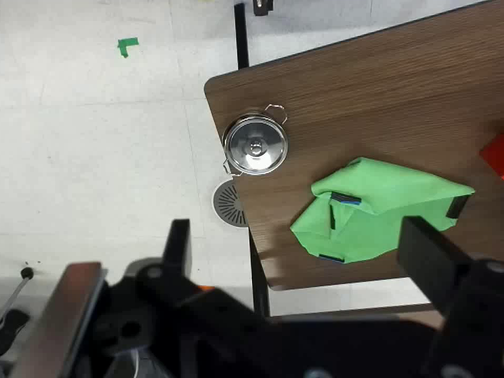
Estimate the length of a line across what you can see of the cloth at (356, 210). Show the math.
True span ≈ 26.1 cm
Edges: (295, 235), (441, 178)
Apparent span = √((441 - 295)² + (235 - 178)²) = 157 px
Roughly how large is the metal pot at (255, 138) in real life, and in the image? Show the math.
True span ≈ 10.2 cm
Edges: (223, 140), (287, 140)
Apparent span = 287 - 223 = 64 px
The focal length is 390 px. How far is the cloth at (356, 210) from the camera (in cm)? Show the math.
Depth = focal length · true span / apparent span = 390 · 26.1 / 157 = 64.8 cm
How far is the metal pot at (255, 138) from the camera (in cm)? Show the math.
Depth = focal length · true span / apparent span = 390 · 10.2 / 64 = 62.2 cm
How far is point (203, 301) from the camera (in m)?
0.095
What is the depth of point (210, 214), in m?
1.718
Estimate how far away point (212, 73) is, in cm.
137.2
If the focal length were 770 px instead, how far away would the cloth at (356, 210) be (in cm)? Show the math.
Depth = focal length · true span / apparent span = 770 · 26.1 / 157 = 128.0 cm
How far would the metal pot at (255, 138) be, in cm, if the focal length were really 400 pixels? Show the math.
Depth = focal length · true span / apparent span = 400 · 10.2 / 64 = 63.7 cm
